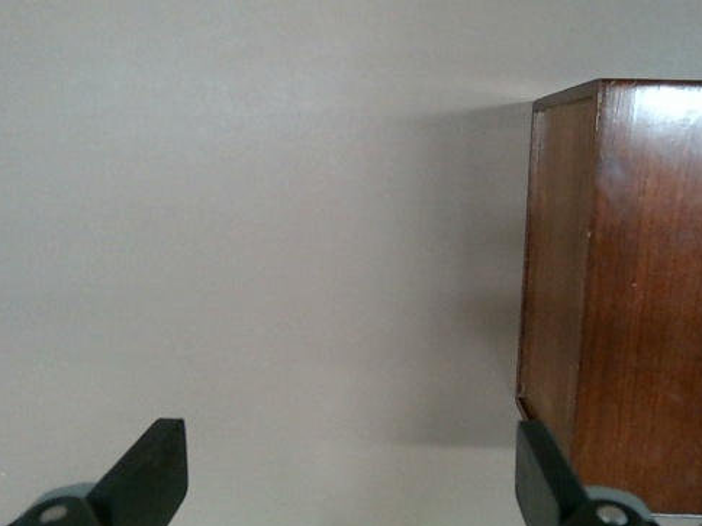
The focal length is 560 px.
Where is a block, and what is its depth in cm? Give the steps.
Location: (682, 362)
Opposite edges: (681, 81), (681, 512)
Size in the image = 512 - 81 = 431 px
Real size ≈ 34.1 cm
Depth = focal length × real size / size in the image = 560 × 34.1 / 431 = 44.3 cm
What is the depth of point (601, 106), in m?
0.41
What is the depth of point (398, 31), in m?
0.61
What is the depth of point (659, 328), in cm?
42.9
